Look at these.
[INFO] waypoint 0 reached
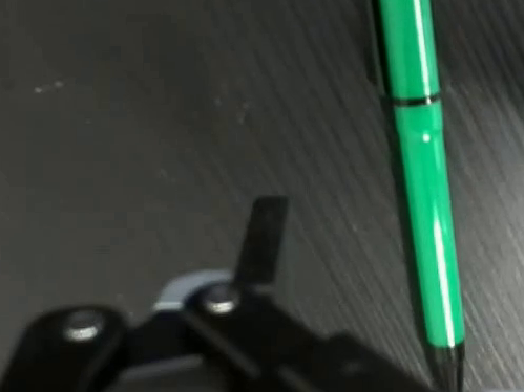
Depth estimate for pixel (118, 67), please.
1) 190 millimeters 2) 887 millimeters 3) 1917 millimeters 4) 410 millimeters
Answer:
1) 190 millimeters
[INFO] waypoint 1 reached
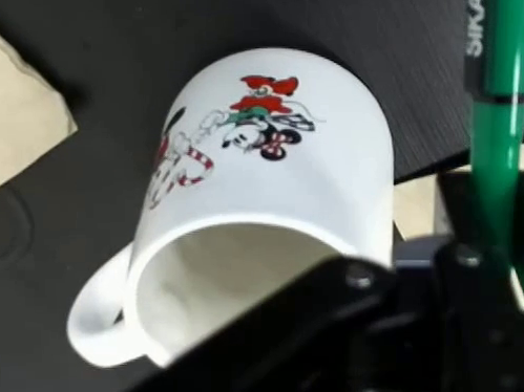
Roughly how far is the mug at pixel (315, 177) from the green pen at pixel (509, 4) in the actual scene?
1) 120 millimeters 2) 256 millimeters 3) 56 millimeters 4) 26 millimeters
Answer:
1) 120 millimeters
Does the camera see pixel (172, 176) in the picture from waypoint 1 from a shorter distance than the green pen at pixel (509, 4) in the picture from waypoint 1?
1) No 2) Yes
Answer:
1) No
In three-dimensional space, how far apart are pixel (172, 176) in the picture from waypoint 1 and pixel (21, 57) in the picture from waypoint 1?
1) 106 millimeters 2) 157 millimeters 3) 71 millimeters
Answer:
1) 106 millimeters
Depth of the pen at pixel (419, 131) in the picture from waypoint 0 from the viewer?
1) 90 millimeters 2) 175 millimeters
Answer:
2) 175 millimeters
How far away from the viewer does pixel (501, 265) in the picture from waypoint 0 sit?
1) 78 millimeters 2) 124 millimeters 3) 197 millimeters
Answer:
3) 197 millimeters
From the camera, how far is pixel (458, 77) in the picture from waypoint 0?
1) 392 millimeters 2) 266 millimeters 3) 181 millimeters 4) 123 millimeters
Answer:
3) 181 millimeters
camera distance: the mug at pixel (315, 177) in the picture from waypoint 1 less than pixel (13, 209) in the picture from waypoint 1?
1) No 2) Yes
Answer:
2) Yes
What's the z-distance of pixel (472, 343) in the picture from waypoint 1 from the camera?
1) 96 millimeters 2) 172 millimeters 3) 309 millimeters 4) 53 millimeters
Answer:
1) 96 millimeters
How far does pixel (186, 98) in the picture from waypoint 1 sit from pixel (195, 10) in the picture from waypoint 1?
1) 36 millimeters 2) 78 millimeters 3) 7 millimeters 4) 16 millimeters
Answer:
1) 36 millimeters
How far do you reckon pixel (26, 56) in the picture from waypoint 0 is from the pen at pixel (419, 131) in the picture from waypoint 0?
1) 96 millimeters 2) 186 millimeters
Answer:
1) 96 millimeters
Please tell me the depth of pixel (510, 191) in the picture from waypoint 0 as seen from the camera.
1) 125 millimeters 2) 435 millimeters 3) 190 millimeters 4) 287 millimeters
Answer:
3) 190 millimeters
